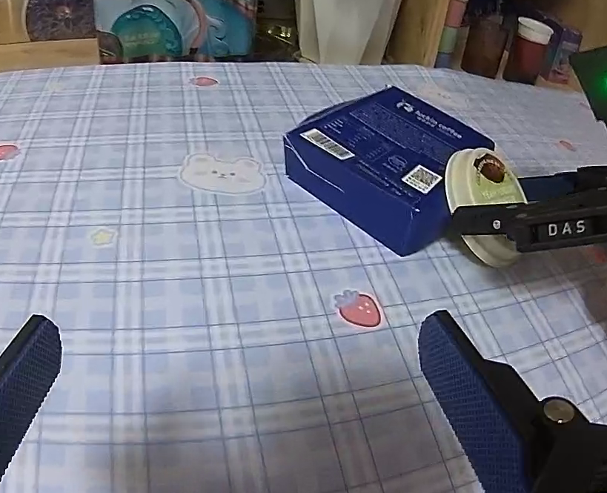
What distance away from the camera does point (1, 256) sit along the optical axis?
0.24m

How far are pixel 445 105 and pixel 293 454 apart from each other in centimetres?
43.9

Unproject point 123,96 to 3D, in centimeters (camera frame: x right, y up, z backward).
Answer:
(-17.9, 14.9, -41.4)

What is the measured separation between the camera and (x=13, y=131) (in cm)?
34.3

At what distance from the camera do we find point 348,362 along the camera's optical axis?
0.791 ft

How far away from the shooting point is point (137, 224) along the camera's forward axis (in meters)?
0.29

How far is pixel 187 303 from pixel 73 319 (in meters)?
0.07

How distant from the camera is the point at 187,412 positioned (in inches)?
8.03

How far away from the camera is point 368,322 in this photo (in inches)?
10.34

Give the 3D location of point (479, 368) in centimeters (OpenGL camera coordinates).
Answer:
(3.8, -2.7, -9.2)

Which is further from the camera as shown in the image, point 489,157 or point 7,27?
point 7,27

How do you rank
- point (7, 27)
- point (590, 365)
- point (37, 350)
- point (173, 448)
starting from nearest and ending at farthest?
point (37, 350)
point (173, 448)
point (590, 365)
point (7, 27)

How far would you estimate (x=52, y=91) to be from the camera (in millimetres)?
403

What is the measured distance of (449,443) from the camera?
0.21 metres

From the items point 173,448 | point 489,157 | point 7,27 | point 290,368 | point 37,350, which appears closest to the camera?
point 37,350

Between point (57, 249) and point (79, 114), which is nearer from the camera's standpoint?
point (57, 249)

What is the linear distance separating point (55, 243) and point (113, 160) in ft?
0.33

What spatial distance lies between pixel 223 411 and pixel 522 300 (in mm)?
212

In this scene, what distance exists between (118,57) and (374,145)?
351mm

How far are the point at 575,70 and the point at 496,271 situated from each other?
15.1cm

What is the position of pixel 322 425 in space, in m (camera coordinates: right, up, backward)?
(0.011, -0.088, -0.211)

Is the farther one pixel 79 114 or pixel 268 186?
pixel 79 114

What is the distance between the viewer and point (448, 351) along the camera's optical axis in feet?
0.34
